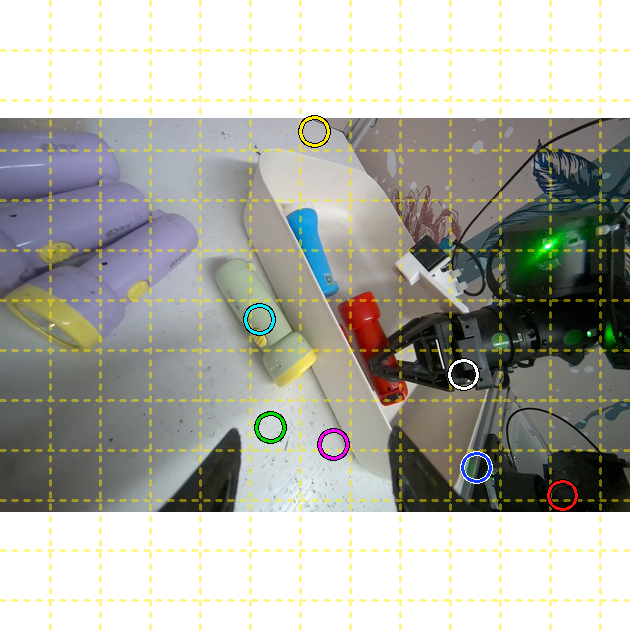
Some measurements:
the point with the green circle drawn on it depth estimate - 0.202 m.
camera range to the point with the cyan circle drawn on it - 0.202 m.
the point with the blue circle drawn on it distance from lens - 0.352 m.
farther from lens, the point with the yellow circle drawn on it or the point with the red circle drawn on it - The point with the yellow circle drawn on it.
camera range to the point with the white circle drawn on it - 0.205 m.
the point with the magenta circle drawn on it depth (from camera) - 0.230 m.
